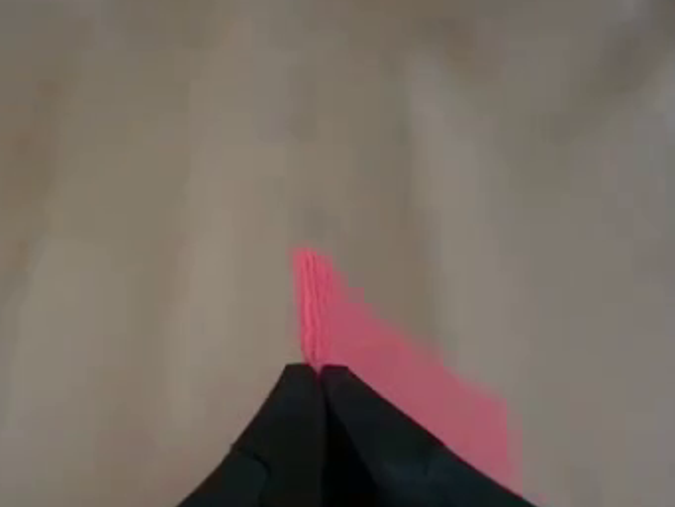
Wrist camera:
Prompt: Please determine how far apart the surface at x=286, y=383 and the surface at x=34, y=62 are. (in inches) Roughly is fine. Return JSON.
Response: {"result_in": 7}

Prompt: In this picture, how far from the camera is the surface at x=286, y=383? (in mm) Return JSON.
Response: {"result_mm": 96}

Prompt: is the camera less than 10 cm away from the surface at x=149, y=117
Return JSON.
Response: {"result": false}

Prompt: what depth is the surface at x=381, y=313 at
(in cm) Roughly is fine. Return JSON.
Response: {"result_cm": 21}

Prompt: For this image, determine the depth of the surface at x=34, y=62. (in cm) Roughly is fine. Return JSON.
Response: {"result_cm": 23}

